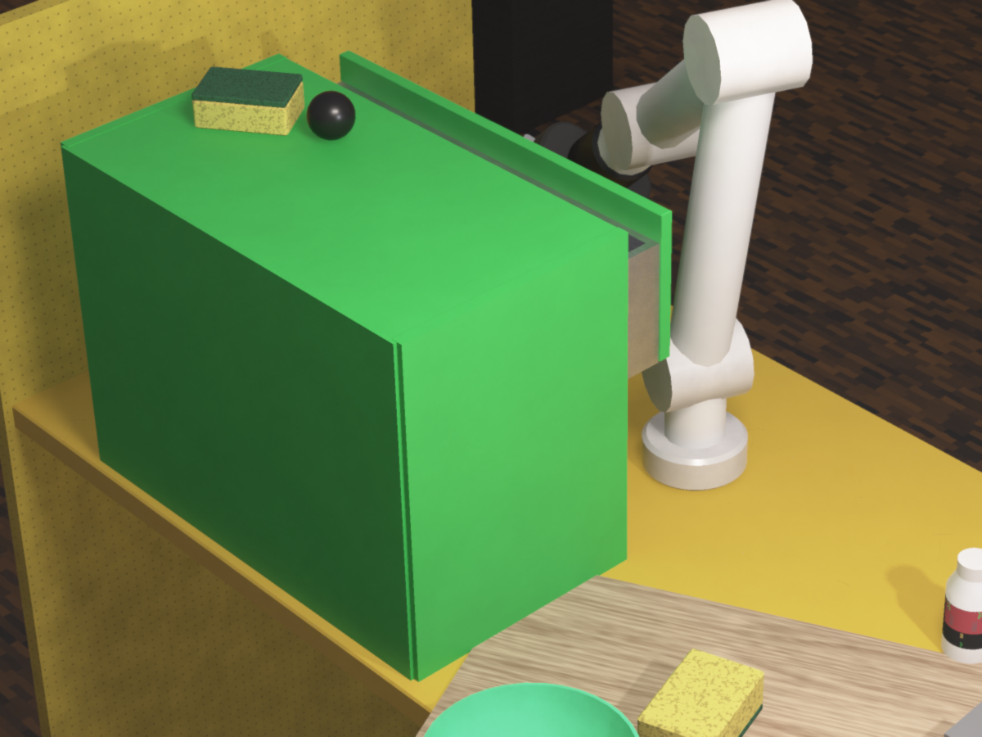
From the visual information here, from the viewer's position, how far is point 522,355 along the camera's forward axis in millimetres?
2199

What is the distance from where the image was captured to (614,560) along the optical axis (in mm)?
2398

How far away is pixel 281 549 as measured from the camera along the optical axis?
235.9cm

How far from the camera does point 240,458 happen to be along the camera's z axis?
2350mm

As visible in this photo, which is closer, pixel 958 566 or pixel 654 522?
pixel 958 566

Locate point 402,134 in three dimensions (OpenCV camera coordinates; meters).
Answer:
(-0.077, -0.203, 2.380)

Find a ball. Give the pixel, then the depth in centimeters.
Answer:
(331,115), 234.6 centimeters

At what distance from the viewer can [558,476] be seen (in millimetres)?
2295

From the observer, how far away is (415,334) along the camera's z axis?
2.106m

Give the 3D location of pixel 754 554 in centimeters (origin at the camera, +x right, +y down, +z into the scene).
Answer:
(23.2, 16.4, 241.2)

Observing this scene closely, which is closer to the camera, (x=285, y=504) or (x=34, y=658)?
(x=285, y=504)

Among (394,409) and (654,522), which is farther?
(654,522)

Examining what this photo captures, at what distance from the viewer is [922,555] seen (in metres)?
2.405

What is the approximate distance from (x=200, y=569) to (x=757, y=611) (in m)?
0.784

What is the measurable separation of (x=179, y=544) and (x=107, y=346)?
7.53 inches

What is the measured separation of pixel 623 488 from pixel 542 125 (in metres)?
2.509

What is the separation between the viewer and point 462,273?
218.2 cm

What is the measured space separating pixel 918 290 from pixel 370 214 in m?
2.202
